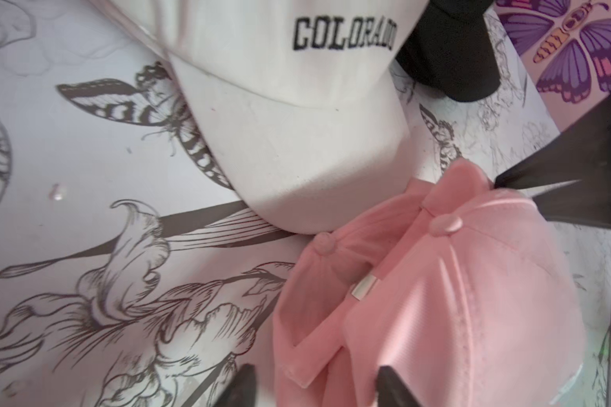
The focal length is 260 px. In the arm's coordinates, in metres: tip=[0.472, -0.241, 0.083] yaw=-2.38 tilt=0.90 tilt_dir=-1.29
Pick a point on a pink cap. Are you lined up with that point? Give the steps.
Pink cap: at (462, 309)
Going straight down, the gripper lands at: (259, 356)
Offset right in the image ~ 0.049 m
Offset up in the image ~ 0.022 m
Image right, in the arm's axes = (cos(yaw), sin(yaw)) = (cos(-2.38), sin(-2.38)) = (-0.724, -0.690)
Image up, in the arm's axes = (-sin(yaw), cos(yaw)) = (0.690, -0.724)
Move = offset right * image right + offset up * image up = 0.049 * (-0.724, -0.690) + 0.022 * (0.690, -0.724) = (-0.020, -0.050) m
Target = tip + move = (0.472, -0.241) + (-0.020, -0.050) = (0.452, -0.291) m
Distance to move = sqrt((-0.020)**2 + (-0.050)**2) = 0.054 m
Lined up (within 0.02 m)? 0.054 >= 0.02, so no
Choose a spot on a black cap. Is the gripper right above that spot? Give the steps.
Black cap: at (444, 56)
Going straight down, the gripper lands at: (259, 356)
Offset right in the image ~ 0.162 m
Offset up in the image ~ 0.254 m
Image right, in the arm's axes = (cos(yaw), sin(yaw)) = (cos(-2.38), sin(-2.38)) = (-0.724, -0.690)
Image up, in the arm's axes = (-sin(yaw), cos(yaw)) = (0.690, -0.724)
Move = offset right * image right + offset up * image up = 0.162 * (-0.724, -0.690) + 0.254 * (0.690, -0.724) = (0.058, -0.296) m
Target = tip + move = (0.472, -0.241) + (0.058, -0.296) = (0.530, -0.537) m
Distance to move = sqrt(0.058**2 + (-0.296)**2) = 0.302 m
Lined up (within 0.02 m)? 0.302 >= 0.02, so no
